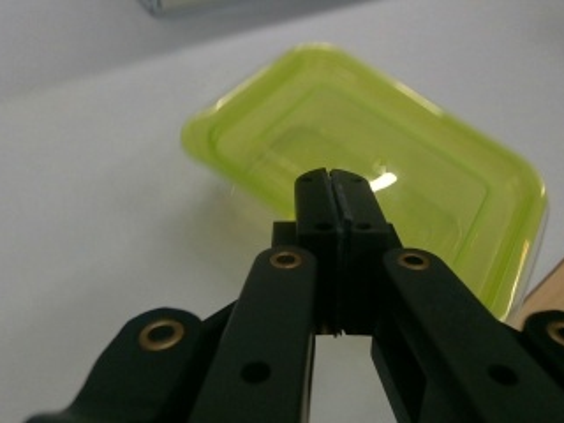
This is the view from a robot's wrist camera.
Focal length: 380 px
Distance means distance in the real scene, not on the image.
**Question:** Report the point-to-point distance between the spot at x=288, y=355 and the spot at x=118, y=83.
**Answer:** 0.243 metres

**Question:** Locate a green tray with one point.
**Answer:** x=422, y=168

